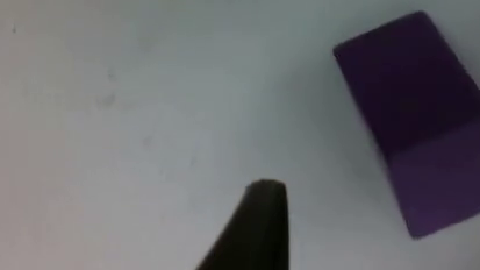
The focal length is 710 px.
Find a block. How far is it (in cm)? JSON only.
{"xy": [423, 116], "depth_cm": 17.5}
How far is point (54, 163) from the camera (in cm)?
19.9
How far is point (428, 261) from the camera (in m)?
0.201
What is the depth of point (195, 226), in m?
0.199
